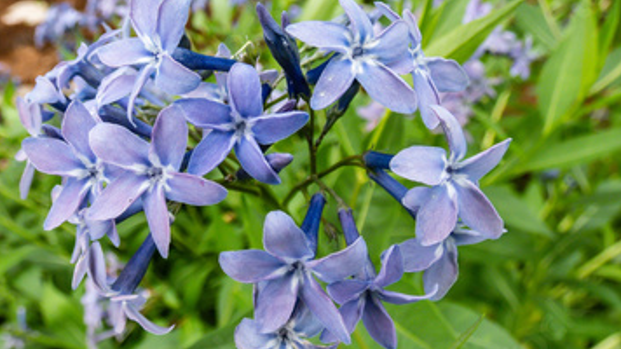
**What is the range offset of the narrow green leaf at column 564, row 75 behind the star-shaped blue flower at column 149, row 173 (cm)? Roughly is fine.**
About 8 cm

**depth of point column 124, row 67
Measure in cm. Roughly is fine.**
About 13 cm

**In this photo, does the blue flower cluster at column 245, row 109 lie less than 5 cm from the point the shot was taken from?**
No

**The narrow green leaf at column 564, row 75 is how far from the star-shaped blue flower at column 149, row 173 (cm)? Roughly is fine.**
About 13 cm

